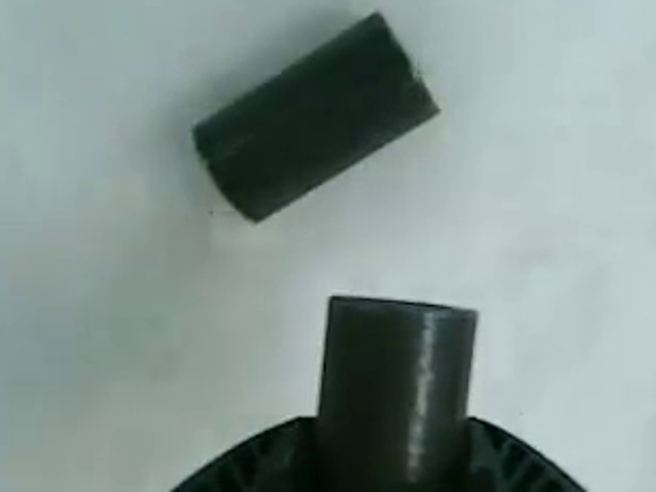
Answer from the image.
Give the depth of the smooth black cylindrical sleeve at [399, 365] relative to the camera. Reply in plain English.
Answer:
The smooth black cylindrical sleeve at [399, 365] has a depth from the camera of 11.5 cm.
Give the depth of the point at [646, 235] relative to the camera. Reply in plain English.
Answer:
The point at [646, 235] has a depth from the camera of 14.9 cm.
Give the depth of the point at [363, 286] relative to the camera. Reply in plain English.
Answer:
The point at [363, 286] has a depth from the camera of 15.3 cm.
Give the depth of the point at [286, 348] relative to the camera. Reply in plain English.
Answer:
The point at [286, 348] has a depth from the camera of 15.6 cm.
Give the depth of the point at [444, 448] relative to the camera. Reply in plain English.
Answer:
The point at [444, 448] has a depth from the camera of 11.8 cm.
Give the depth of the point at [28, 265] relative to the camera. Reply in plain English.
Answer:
The point at [28, 265] has a depth from the camera of 15.6 cm.
